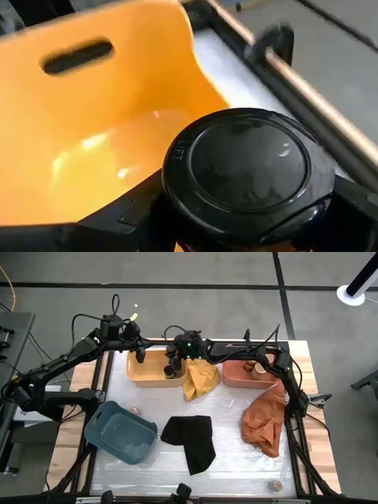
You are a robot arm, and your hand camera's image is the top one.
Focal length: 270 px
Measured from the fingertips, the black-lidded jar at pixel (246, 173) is 4 cm away.
